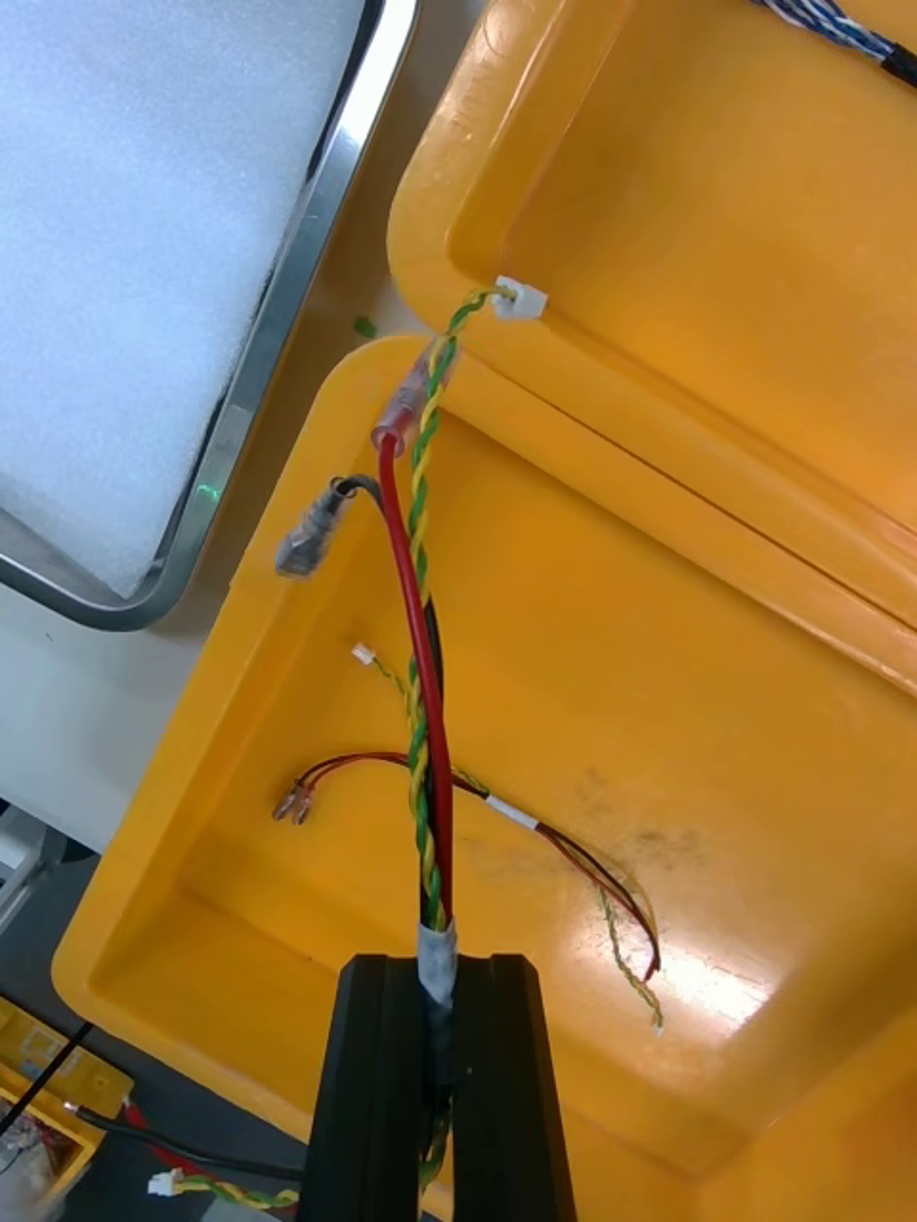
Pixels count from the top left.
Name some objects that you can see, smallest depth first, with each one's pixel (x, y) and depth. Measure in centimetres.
- yellow plastic bin: [713, 203], 22.5 cm
- white foam sheet: [155, 153], 24.4 cm
- metal tray: [29, 566], 28.0 cm
- yellow plastic bin: [757, 779], 29.0 cm

